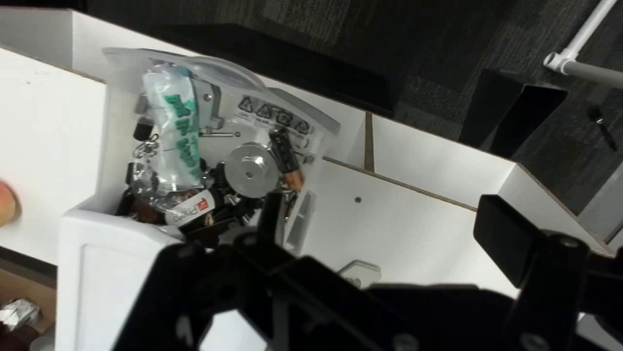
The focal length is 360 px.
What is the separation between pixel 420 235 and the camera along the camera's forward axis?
42.2 cm

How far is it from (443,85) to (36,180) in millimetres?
1044

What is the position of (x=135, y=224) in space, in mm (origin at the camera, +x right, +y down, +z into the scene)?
(-130, 35, 262)

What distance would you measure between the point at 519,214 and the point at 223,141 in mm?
215

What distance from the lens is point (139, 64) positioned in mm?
252

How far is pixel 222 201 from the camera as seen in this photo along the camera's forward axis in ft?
0.959

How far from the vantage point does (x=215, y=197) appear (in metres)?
0.289

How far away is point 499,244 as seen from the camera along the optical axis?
141 mm

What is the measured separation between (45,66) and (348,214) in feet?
1.263

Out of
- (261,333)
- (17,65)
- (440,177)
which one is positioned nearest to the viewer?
(261,333)

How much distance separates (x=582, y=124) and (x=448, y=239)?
995 millimetres

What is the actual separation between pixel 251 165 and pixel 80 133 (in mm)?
285

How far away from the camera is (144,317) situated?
8.3 centimetres

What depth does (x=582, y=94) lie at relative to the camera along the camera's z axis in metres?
1.073

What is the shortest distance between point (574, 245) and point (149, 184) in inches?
11.22

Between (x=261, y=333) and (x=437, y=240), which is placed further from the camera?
(x=437, y=240)

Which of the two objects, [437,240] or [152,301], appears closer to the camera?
[152,301]

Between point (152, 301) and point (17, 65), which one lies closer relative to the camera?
point (152, 301)

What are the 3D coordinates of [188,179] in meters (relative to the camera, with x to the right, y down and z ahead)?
(-0.090, 0.002, 0.258)

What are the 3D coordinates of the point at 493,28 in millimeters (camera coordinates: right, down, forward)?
(522, -431, 1031)

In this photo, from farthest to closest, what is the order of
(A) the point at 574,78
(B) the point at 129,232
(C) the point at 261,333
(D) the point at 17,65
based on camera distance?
(A) the point at 574,78 → (D) the point at 17,65 → (B) the point at 129,232 → (C) the point at 261,333

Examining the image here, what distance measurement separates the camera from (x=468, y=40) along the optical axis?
3.451ft

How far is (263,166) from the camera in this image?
0.901 ft
